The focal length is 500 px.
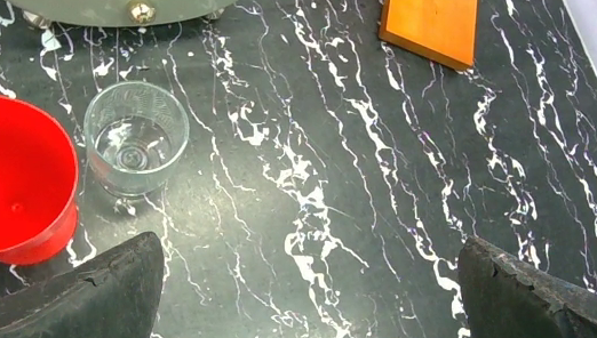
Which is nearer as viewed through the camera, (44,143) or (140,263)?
(140,263)

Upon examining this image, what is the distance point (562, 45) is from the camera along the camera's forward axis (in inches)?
27.19

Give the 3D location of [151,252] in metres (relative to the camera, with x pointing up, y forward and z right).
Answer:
(-0.024, 0.141, -0.041)

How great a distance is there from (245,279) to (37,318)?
1.229 feet

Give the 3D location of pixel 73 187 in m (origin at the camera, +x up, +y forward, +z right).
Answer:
(-0.010, 0.262, -0.117)

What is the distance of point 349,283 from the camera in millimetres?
486

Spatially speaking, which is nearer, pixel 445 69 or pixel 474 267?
pixel 474 267

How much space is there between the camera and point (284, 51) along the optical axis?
0.526 m

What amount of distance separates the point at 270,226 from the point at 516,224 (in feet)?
1.011

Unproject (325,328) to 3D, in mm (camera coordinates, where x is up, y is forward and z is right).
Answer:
(-152, 466, 26)

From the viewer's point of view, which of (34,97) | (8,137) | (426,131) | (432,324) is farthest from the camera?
(426,131)

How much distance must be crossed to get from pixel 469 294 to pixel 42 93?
410 millimetres

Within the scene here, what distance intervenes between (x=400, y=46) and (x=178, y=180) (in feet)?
0.997

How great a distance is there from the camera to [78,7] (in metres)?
0.400

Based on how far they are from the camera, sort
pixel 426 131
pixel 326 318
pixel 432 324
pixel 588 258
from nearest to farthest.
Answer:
1. pixel 326 318
2. pixel 432 324
3. pixel 426 131
4. pixel 588 258

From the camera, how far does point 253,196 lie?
47.4cm

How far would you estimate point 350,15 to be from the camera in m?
0.569

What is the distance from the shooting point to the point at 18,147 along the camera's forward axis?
30.9 cm

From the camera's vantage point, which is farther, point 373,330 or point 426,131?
point 426,131

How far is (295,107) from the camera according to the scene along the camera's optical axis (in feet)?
1.687

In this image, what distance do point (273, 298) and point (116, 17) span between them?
0.926ft

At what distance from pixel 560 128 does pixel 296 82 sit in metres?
0.377

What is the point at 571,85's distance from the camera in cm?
67.7
